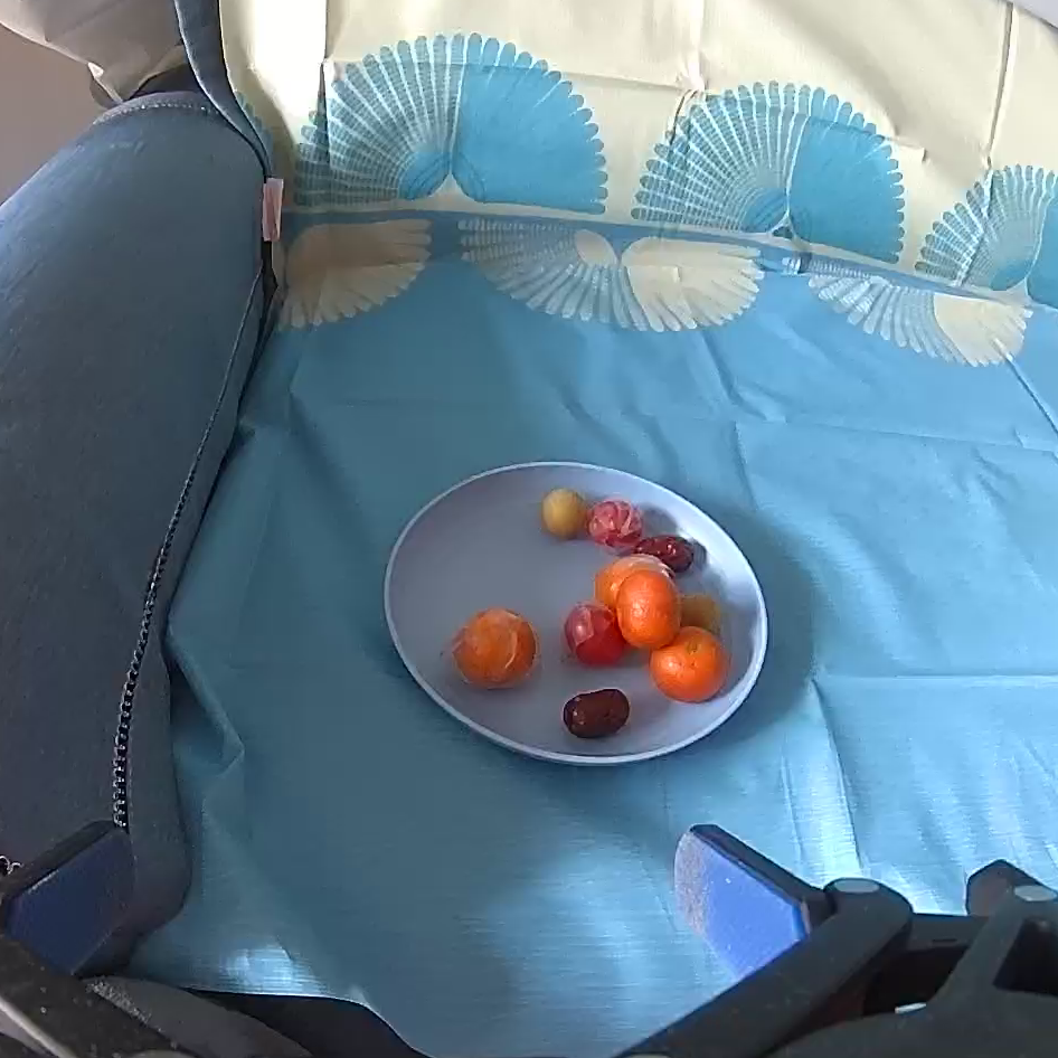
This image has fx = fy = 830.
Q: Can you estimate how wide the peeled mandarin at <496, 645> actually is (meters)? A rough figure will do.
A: Maybe 0.04m.
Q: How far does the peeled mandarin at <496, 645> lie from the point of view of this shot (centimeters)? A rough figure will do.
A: I'd say 39cm.
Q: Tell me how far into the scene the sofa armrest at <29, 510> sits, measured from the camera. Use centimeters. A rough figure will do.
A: It's 32cm away.
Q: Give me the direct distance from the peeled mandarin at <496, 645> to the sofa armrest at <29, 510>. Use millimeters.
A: Best guess: 220mm.
